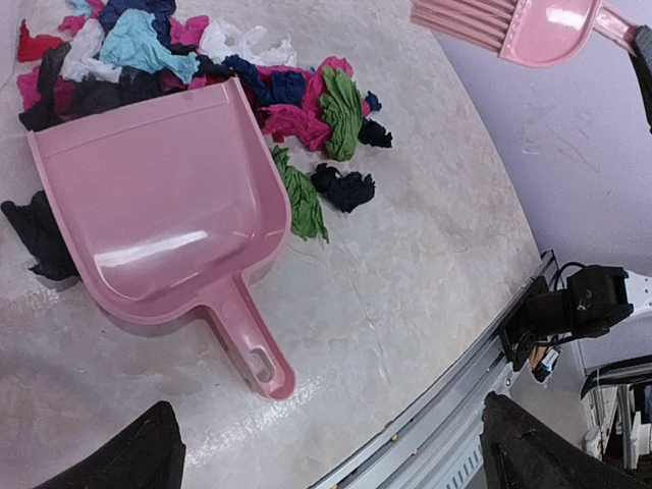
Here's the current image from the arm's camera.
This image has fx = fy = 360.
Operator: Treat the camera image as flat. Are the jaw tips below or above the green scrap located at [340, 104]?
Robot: In the camera image, the jaw tips are below the green scrap located at [340, 104].
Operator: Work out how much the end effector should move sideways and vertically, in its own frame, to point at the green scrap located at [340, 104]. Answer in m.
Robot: You'd move 0.011 metres to the right and 0.068 metres up.
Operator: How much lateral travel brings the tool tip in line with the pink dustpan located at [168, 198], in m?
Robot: Approximately 0.099 metres to the left.
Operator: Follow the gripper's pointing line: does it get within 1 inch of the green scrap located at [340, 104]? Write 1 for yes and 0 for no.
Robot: 0
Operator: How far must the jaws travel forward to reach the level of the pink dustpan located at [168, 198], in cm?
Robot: Looks like 13.8 centimetres.
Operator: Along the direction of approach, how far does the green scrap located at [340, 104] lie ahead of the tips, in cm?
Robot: Estimated 23.8 centimetres.
